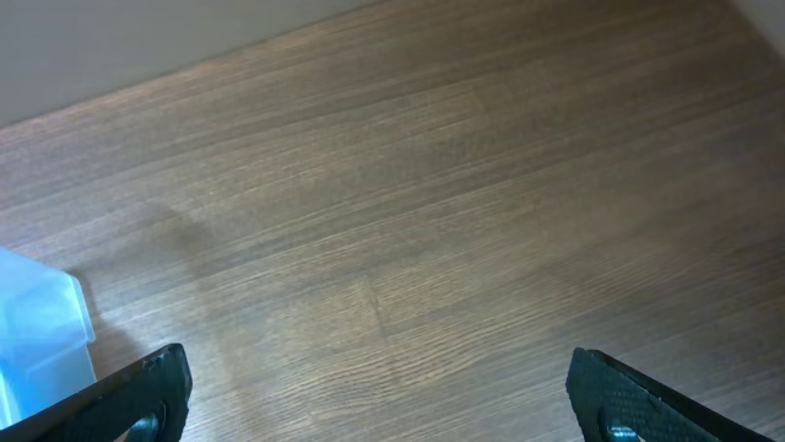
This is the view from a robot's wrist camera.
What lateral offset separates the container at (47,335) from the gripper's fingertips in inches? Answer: 9.5 inches to the left.
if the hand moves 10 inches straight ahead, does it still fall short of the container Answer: No.
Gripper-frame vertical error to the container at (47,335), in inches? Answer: 4.6 inches down.
